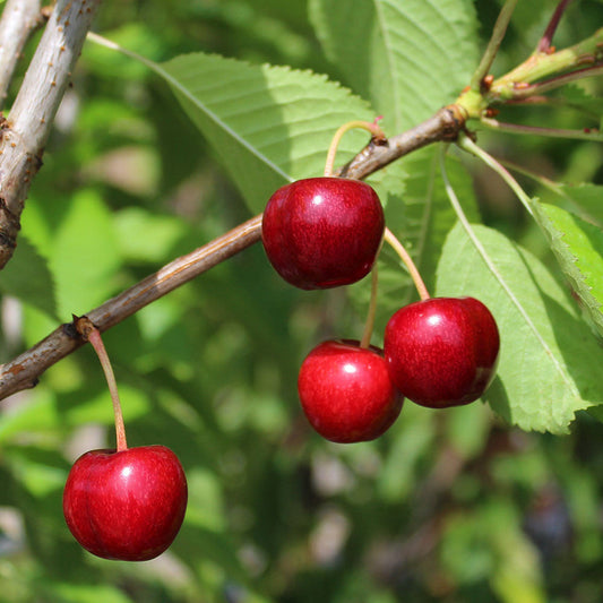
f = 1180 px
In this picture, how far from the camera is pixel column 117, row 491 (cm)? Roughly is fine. 20 centimetres.
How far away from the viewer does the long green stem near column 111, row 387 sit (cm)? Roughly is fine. 21 centimetres.
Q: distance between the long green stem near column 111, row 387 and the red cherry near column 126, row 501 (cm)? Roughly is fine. 2 centimetres.
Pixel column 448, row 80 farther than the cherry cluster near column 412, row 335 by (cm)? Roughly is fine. 6 centimetres.
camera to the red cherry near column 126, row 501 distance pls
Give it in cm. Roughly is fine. 20 centimetres.
